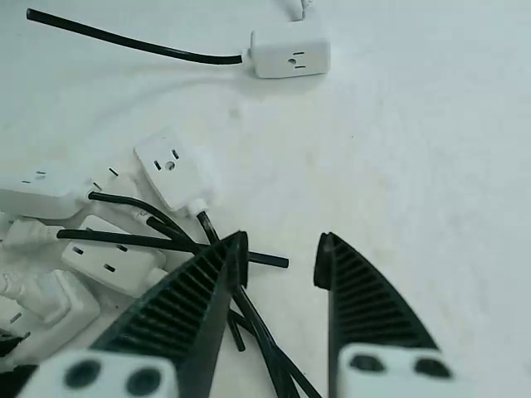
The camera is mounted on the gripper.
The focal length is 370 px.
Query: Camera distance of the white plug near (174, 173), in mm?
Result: 207 millimeters
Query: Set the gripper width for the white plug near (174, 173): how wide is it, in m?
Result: 0.027 meters
